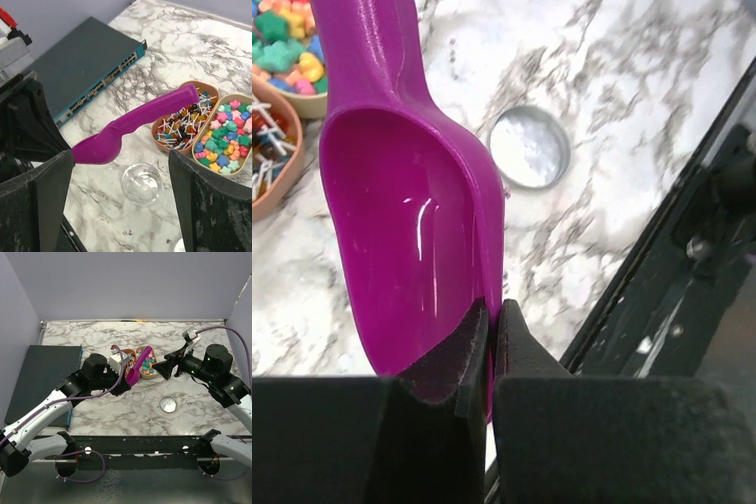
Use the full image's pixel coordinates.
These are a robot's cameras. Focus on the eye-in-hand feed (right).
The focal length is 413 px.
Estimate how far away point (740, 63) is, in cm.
54.5
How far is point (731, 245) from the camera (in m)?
0.487
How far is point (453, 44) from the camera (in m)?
0.395
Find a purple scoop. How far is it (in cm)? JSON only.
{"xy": [402, 210], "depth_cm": 15.6}
